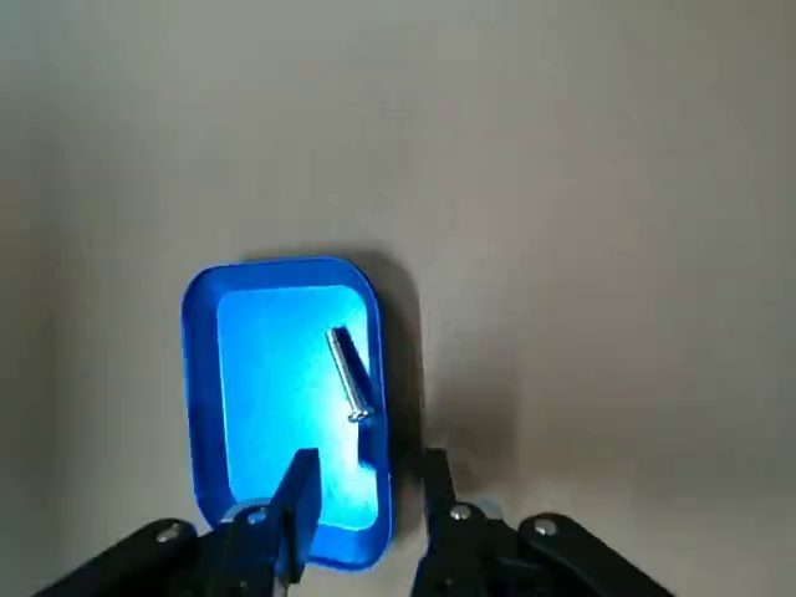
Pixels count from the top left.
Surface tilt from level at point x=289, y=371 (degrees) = 1
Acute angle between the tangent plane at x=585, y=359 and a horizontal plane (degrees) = 0
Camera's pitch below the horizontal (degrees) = 65
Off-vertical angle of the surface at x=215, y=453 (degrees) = 23
